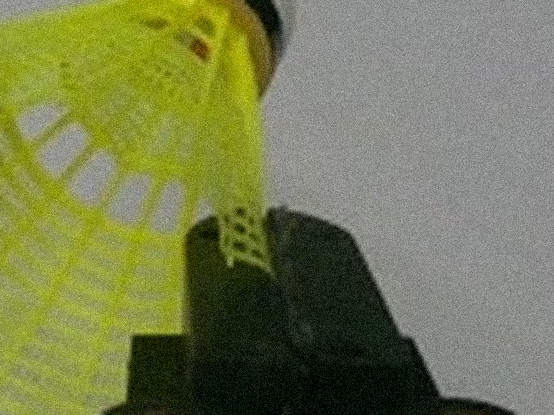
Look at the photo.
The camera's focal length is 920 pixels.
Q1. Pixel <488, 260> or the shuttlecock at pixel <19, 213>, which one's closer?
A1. Comparing the shuttlecock at pixel <19, 213> with pixel <488, 260>, the nearer to the camera is the shuttlecock at pixel <19, 213>.

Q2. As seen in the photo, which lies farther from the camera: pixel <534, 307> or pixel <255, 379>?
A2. Of pixel <534, 307> and pixel <255, 379>, the one sitting further away is pixel <534, 307>.

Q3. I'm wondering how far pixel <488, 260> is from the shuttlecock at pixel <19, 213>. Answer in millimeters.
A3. As the crow flies, the shuttlecock at pixel <19, 213> to pixel <488, 260> is 133 millimeters.

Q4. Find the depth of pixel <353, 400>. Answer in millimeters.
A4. Seen from the camera, pixel <353, 400> lies at a depth of 79 millimeters.

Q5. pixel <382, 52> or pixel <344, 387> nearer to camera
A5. For pixel <382, 52> versus pixel <344, 387>, closer to the camera is pixel <344, 387>.

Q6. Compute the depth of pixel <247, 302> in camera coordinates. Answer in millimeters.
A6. The picture puts pixel <247, 302> at a depth of 90 millimeters.

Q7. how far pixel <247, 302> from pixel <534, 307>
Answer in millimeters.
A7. The direct distance between pixel <247, 302> and pixel <534, 307> works out to 155 millimeters.

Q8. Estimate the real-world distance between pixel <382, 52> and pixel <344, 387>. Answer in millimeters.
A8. The segment joining pixel <382, 52> and pixel <344, 387> has a length of 221 millimeters.

